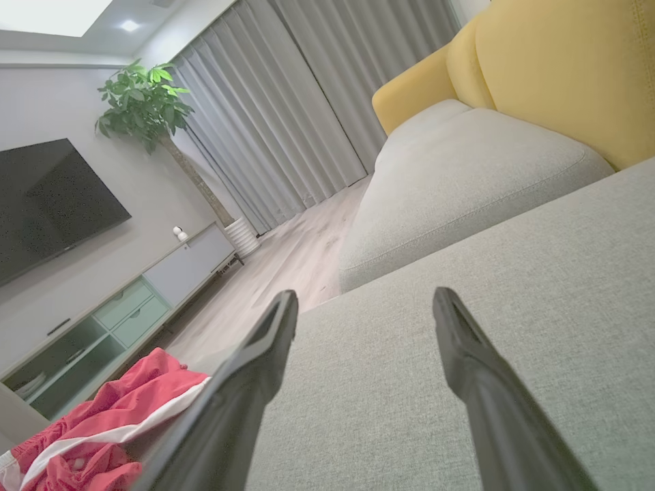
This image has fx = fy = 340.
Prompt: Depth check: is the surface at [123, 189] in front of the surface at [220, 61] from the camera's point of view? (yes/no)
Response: Yes

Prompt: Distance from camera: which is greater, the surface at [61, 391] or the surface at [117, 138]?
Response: The surface at [117, 138]

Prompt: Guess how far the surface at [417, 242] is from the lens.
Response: 0.63 metres

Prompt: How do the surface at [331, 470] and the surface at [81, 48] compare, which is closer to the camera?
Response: The surface at [331, 470]

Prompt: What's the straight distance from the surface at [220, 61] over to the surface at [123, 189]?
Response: 1.73 metres

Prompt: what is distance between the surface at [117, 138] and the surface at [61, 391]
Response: 2.33 metres

